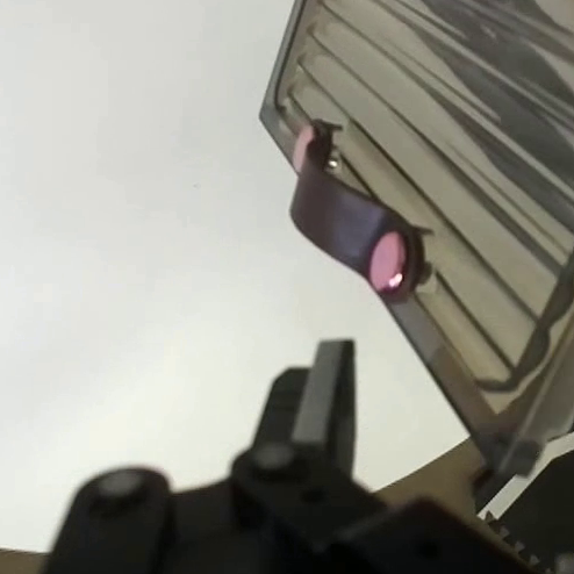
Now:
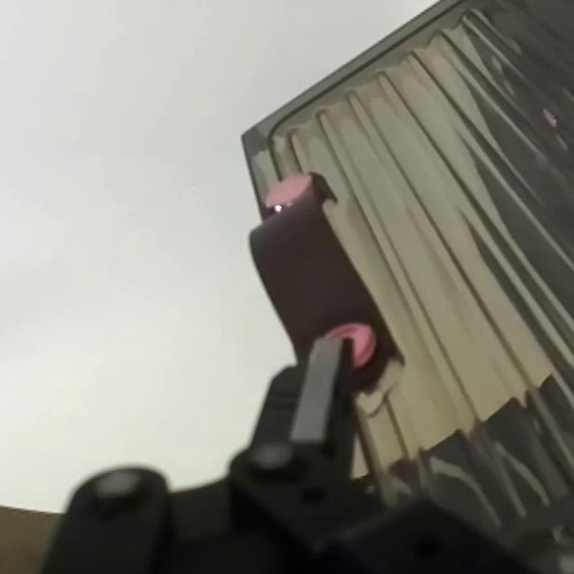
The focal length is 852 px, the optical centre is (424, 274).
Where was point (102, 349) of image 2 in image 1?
[168, 373]
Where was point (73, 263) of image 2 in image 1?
[109, 296]
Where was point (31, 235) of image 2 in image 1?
[61, 280]
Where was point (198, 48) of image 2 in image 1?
[146, 49]
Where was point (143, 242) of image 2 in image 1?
[166, 257]
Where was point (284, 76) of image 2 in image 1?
[237, 51]
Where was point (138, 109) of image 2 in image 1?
[113, 127]
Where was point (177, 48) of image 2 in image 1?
[126, 55]
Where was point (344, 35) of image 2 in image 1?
out of view
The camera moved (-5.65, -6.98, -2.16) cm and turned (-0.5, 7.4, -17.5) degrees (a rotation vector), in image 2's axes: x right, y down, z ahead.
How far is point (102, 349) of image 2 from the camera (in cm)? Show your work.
Same point in image 1: (168, 373)
Lens distortion: small
With the camera's turn undone = (168, 373) rotated by (0.5, -7.4, 17.5) degrees = (26, 268)
Shift in y = 268 − 349 = -81 px
Pixels from centre = 268 − 274 = -6 px
Depth = (focal length × move down − pixels from centre × move ahead) ÷ shift = (852 × (-6.98) − (-6) × (-2.16)) ÷ (-81) = (-5946.96 − 12.96) ÷ (-81) = -5959.92 ÷ (-81) = 73.6 cm
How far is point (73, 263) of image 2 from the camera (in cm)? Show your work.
Same point in image 1: (109, 296)
Lens distortion: small
With the camera's turn undone = (109, 296) rotated by (0.5, -7.4, 17.5) degrees = (-12, 171)
Shift in y = 171 − 263 = -92 px
Pixels from centre = 171 − 274 = -103 px
Depth = (focal length × move down − pixels from centre × move ahead) ÷ shift = (852 × (-6.98) − (-103) × (-2.16)) ÷ (-92) = (-5946.96 − 222.48) ÷ (-92) = -6169.44 ÷ (-92) = 67.1 cm
